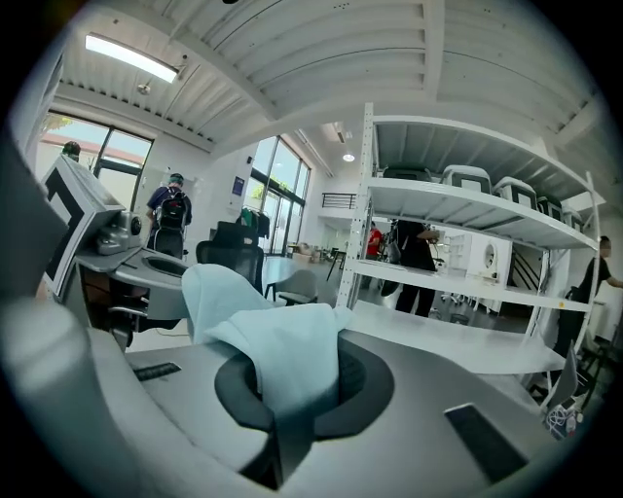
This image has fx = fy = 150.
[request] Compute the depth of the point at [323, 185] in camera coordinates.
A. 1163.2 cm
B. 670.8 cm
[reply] B.
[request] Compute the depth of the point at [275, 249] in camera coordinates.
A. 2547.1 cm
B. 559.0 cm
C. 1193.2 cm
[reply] B.
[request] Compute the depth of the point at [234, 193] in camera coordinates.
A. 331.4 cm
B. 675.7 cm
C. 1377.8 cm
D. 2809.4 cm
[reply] A.
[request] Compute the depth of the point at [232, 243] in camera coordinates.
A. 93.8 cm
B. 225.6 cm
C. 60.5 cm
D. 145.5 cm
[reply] A.
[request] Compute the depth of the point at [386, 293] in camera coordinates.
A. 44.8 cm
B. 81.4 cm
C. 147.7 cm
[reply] C.
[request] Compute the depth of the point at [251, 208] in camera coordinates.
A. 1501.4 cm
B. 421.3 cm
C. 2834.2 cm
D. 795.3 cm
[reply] B.
